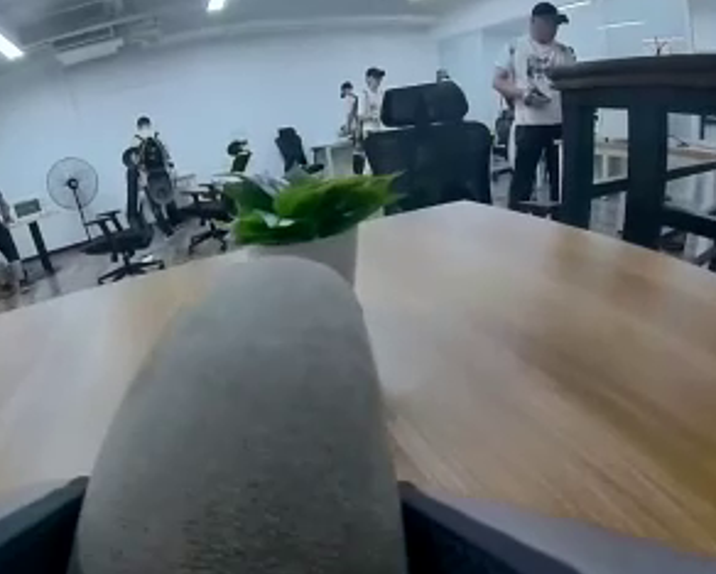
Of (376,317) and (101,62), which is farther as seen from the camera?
(101,62)

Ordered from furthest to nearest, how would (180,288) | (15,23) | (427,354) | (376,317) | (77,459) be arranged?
1. (15,23)
2. (180,288)
3. (376,317)
4. (427,354)
5. (77,459)

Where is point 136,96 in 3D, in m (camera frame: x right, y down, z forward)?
(-3.046, -2.862, 4.331)

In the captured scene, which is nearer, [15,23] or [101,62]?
[15,23]

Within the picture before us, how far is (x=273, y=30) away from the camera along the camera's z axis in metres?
5.03

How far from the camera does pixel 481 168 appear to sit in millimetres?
1515

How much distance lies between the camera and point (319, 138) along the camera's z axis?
232.49 inches

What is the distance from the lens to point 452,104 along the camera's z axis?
1.49 meters

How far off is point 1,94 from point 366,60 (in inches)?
228.25

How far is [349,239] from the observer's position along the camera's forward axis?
299 millimetres

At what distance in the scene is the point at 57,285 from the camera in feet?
9.72

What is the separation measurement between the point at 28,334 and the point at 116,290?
0.522 feet

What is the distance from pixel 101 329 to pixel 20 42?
5742 millimetres

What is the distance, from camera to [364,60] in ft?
18.98

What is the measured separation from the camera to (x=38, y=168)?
3.82m

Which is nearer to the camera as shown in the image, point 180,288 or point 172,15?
point 180,288

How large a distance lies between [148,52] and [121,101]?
0.85m

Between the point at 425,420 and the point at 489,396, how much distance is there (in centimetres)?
5.3

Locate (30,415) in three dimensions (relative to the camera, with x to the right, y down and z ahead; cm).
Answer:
(-28.4, 12.0, 23.1)

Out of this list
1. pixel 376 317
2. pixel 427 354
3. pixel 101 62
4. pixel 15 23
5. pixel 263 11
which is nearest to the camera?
pixel 427 354

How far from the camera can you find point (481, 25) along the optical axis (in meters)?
5.26

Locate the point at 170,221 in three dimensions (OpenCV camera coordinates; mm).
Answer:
(-2334, -859, 4200)

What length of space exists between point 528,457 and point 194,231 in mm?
4648
